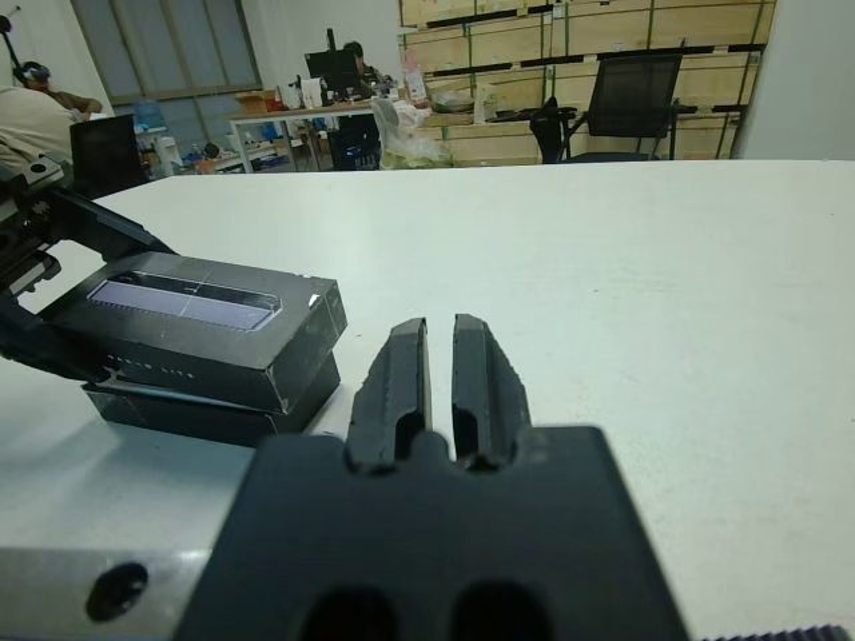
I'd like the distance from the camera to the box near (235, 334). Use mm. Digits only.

151

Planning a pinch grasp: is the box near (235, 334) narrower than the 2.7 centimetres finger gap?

nope

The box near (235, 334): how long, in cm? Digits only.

12.0

